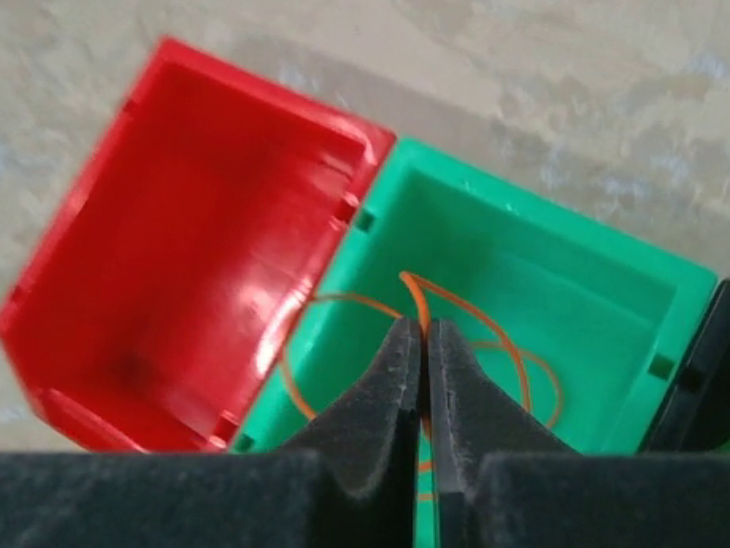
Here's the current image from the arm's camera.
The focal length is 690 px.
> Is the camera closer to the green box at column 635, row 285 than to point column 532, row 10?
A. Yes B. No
A
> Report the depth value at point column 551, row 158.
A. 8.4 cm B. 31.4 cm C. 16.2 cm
B
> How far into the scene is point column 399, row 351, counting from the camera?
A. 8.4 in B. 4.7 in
B
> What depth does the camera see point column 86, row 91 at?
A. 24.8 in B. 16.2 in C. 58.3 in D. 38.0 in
B
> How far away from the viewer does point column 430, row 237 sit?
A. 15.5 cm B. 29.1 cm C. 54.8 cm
B
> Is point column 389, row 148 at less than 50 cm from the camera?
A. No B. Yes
B
